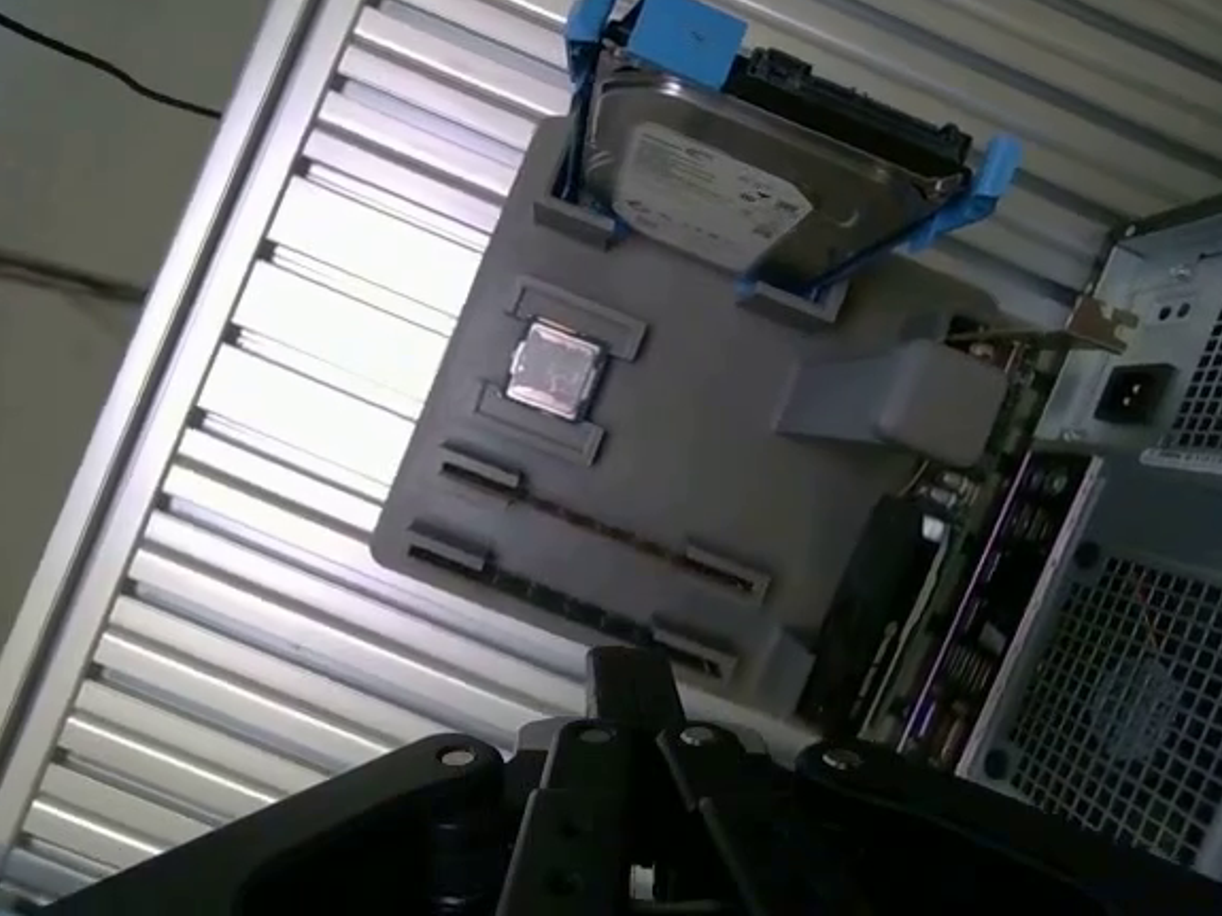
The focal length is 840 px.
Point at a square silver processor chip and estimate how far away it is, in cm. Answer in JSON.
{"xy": [555, 364], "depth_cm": 34.7}
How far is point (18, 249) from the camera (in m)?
1.146
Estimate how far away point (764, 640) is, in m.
0.361
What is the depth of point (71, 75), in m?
1.149
